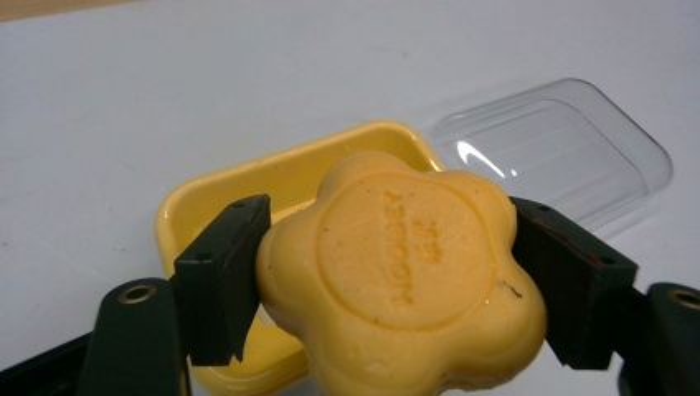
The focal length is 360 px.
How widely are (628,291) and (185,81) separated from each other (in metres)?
0.247

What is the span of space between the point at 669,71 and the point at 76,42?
446mm

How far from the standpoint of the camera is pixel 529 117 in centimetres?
24.5

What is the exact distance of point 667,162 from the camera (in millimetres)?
235

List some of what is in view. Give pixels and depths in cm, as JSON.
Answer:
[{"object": "yellow dish", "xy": [215, 193], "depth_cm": 15.9}]

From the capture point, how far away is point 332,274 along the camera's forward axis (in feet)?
0.217

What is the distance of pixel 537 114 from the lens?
247 mm

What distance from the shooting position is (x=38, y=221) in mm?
176

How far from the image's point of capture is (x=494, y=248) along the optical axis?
0.071m

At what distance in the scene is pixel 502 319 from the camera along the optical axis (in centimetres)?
6.3

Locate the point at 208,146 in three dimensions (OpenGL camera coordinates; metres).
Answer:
(-0.081, 0.030, -0.208)

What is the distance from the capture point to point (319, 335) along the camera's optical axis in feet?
0.206

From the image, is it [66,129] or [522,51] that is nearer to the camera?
[66,129]

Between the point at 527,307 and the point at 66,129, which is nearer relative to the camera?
the point at 527,307

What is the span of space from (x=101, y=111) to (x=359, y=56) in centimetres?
17.1

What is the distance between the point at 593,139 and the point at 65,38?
365mm

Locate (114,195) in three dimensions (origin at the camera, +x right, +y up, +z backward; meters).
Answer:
(-0.123, 0.001, -0.187)

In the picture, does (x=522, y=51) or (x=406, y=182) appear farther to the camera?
(x=522, y=51)
